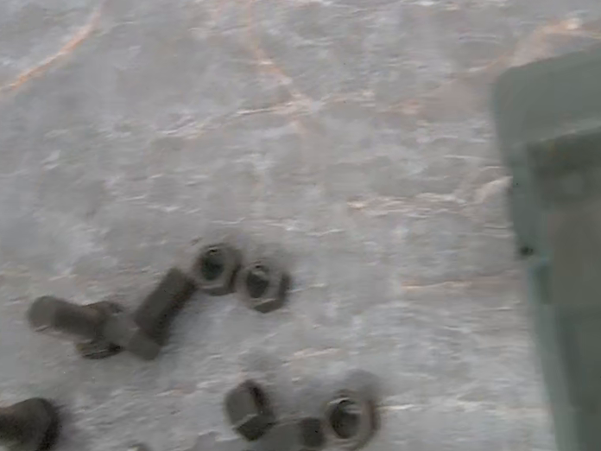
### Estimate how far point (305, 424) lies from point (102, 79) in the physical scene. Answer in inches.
Roughly 9.2 in.

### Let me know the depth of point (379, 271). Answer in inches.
Roughly 10.2 in.

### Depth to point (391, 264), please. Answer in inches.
Roughly 10.1 in.

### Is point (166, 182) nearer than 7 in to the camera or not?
Nope.

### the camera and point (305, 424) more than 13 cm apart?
Yep.

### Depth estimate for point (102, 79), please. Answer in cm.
Roughly 37.1 cm.

